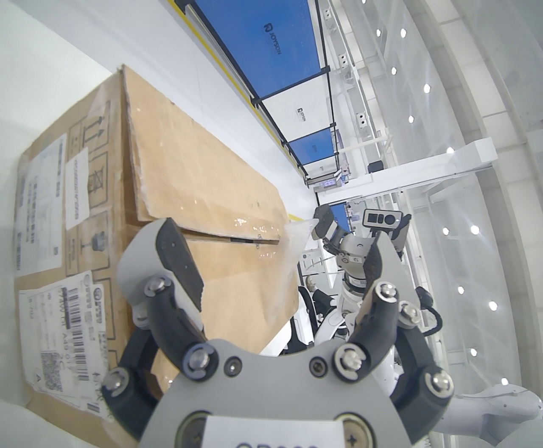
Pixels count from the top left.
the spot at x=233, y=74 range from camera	2.4 meters.
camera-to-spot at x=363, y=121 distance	5.6 meters.
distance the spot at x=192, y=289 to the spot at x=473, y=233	6.4 meters.
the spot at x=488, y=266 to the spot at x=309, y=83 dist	5.3 meters.
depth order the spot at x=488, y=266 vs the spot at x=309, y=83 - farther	The spot at x=488, y=266.
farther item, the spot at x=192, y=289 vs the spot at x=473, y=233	The spot at x=473, y=233.
